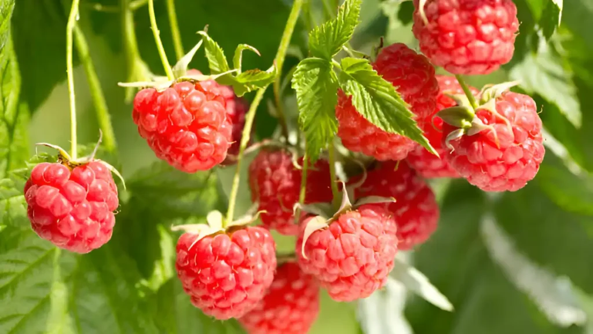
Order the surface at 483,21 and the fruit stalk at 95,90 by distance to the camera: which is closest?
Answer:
The surface at 483,21.
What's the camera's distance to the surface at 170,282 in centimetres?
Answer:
Approximately 22.4 cm.
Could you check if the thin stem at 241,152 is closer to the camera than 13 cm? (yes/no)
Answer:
No
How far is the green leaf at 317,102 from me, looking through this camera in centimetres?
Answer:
I'd estimate 18.3 cm.
